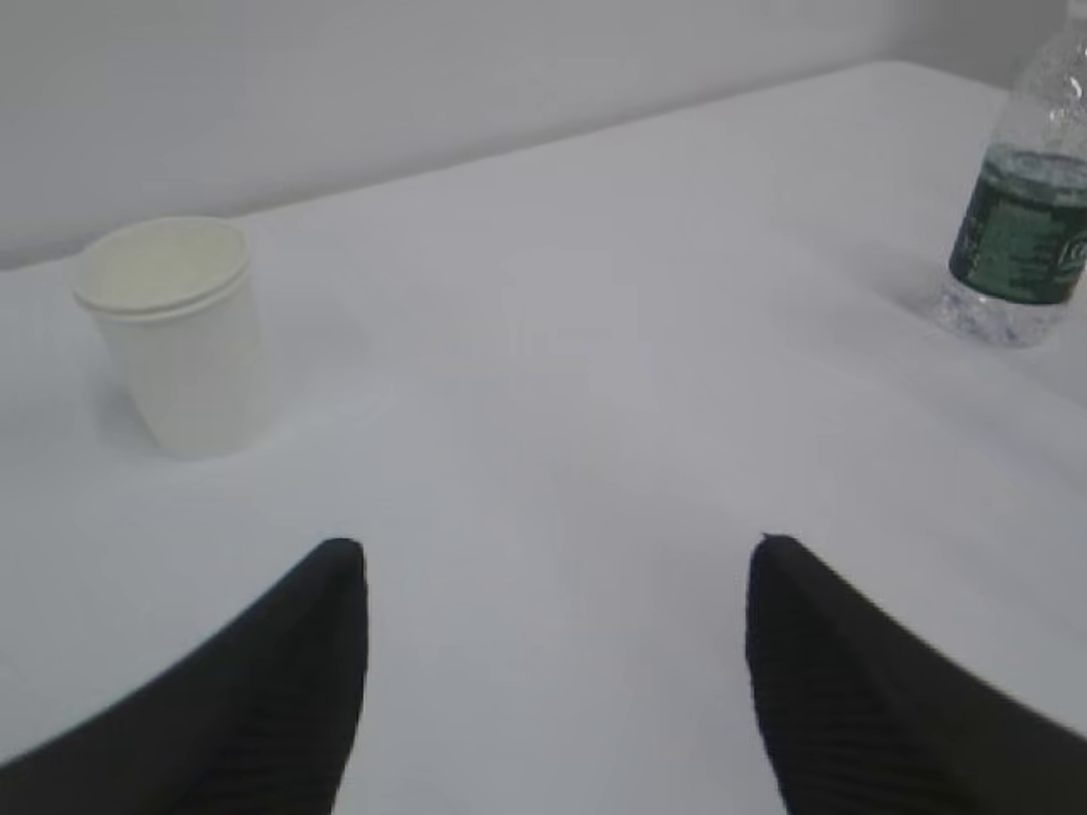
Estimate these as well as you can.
Turned a quarter turn counterclockwise, would the dark green label at x=1021, y=247 sit above the cup at x=175, y=262 in the picture?

yes

If a robot mixed up left and right and fetched what it thought was the left one of the dark green label at x=1021, y=247 and the cup at x=175, y=262 in this image, which would it bring, the cup at x=175, y=262 or the dark green label at x=1021, y=247?

the dark green label

